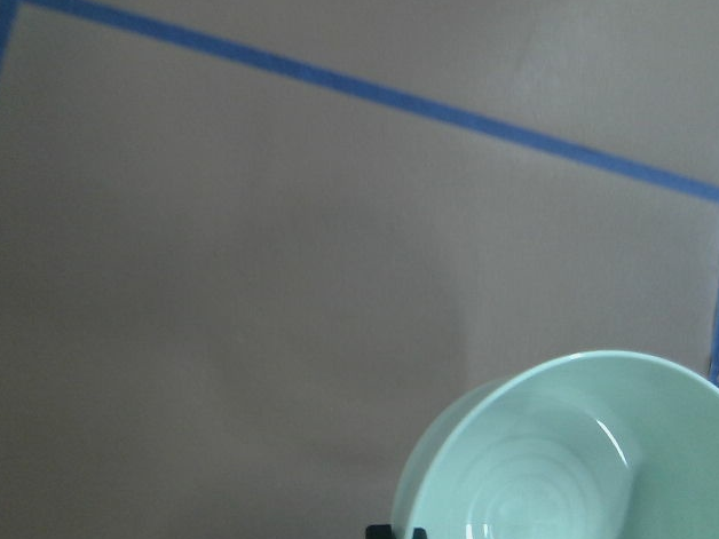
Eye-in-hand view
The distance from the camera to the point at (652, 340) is 0.29 metres.
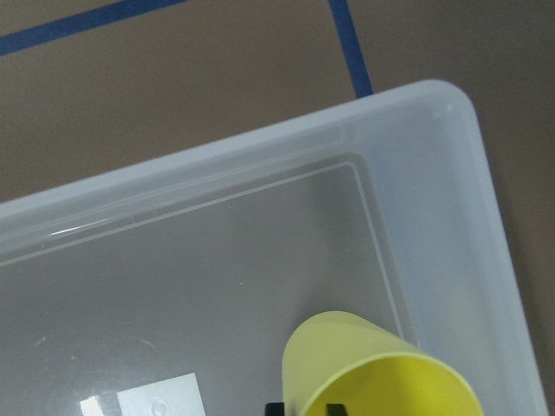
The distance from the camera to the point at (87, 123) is 0.22 metres.
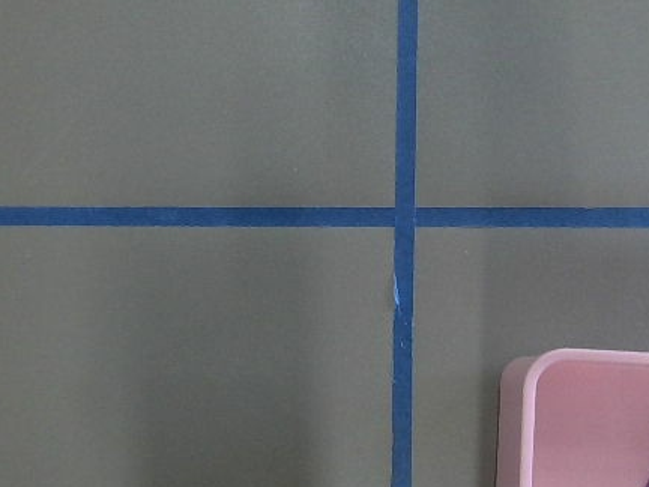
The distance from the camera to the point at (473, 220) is 0.35 metres.
